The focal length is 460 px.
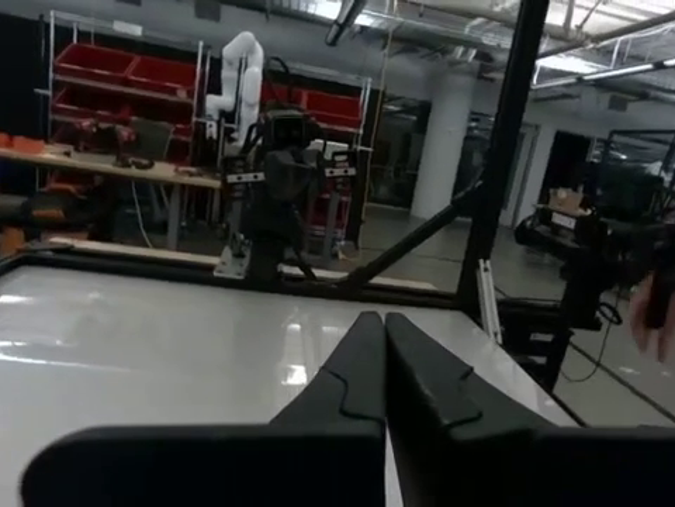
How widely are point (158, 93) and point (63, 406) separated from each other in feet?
11.59

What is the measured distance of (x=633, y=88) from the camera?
177.25 inches

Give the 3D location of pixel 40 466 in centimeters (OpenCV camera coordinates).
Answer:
(-2.4, 1.7, 3.6)

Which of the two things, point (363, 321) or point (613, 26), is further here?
point (613, 26)

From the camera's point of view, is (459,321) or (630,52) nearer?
(459,321)

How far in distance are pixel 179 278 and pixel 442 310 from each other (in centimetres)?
44.2

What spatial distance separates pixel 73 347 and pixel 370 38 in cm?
493.8

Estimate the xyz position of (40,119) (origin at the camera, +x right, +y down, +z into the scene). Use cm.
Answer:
(-214.8, -97.0, 334.3)

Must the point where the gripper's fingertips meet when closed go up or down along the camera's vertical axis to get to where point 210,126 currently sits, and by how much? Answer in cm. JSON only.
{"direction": "up", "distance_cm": 76.4}

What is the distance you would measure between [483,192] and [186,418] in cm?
57.3

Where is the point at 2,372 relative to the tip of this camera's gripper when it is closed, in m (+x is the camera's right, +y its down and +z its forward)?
(-0.324, 0.090, 0.317)

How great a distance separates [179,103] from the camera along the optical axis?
3547 millimetres

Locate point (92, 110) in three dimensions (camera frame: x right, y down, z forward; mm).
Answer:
(-1811, -1054, 3411)

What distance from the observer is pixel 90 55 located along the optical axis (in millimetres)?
3407

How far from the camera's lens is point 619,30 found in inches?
156.55

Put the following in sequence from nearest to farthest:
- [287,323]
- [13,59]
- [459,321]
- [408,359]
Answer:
[408,359]
[287,323]
[459,321]
[13,59]

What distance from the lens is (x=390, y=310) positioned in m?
0.75

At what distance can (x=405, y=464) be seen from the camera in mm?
85

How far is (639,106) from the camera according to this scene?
14.897 feet

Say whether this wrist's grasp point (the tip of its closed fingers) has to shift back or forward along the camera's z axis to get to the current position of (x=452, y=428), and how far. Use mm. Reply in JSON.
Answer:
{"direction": "back", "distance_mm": 49}

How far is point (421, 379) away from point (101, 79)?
3981mm

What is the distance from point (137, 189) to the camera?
322.0cm

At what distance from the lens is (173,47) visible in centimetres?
391.8

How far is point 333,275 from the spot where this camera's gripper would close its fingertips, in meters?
0.73

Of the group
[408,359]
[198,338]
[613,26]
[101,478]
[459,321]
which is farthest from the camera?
[613,26]

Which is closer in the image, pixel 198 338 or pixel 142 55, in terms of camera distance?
pixel 198 338

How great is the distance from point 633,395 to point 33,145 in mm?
3636
